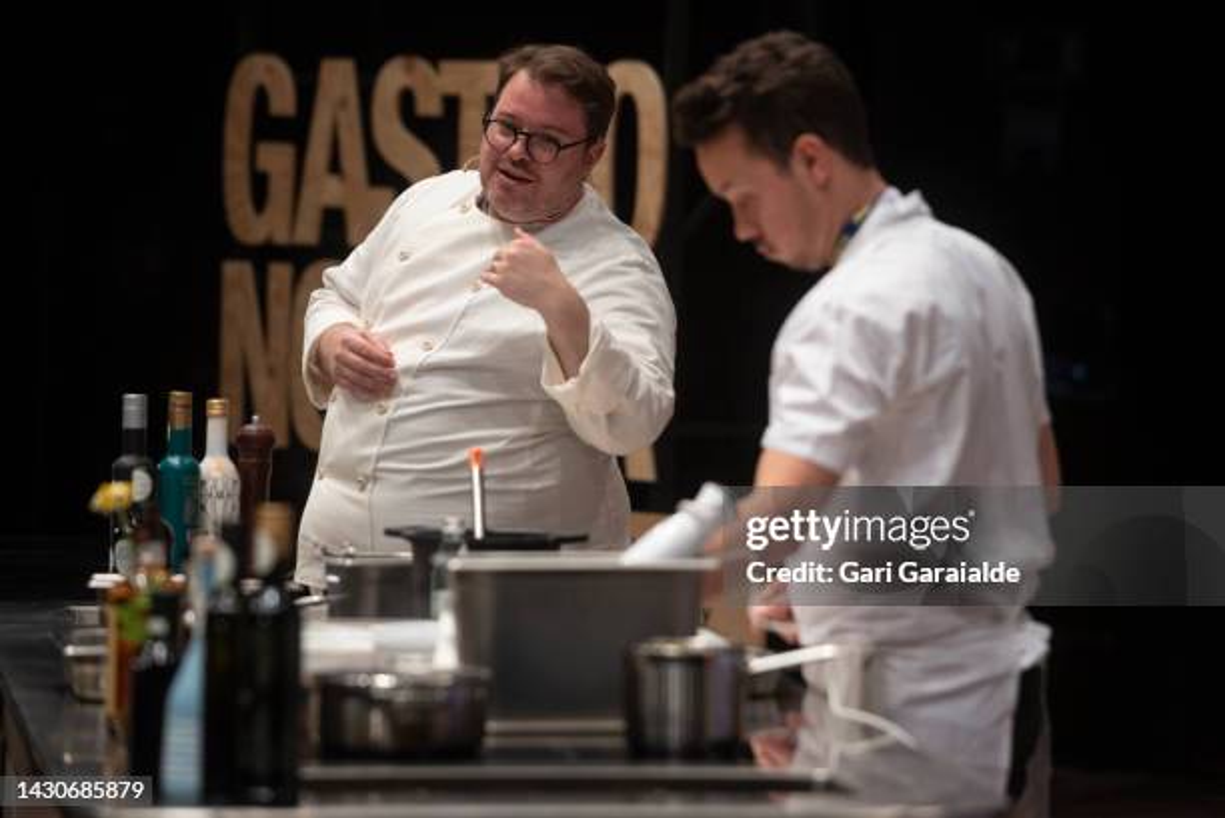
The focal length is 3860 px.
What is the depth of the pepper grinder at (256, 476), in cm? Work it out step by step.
Endpoints: (252, 413), (252, 525)
Physical size ≈ 17.6 cm
Size in pixels = 525 - 413 = 112 px
Depth = focal length · physical size / size in pixels = 3860 · 17.6 / 112 = 606.6 cm
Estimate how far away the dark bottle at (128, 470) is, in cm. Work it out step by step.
Endpoints: (135, 392), (130, 570)
Physical size ≈ 27.4 cm
Size in pixels = √((135 - 130)² + (570 - 392)²) = 178 px
Depth = focal length · physical size / size in pixels = 3860 · 27.4 / 178 = 594.2 cm
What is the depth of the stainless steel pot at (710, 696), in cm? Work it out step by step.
Endpoints: (628, 653), (835, 653)
Physical size ≈ 19.5 cm
Size in pixels = 835 - 628 = 207 px
Depth = focal length · physical size / size in pixels = 3860 · 19.5 / 207 = 363.6 cm
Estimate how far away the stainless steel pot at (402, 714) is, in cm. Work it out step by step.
Endpoints: (318, 714), (487, 714)
Physical size ≈ 15.6 cm
Size in pixels = 487 - 318 = 169 px
Depth = focal length · physical size / size in pixels = 3860 · 15.6 / 169 = 356.3 cm
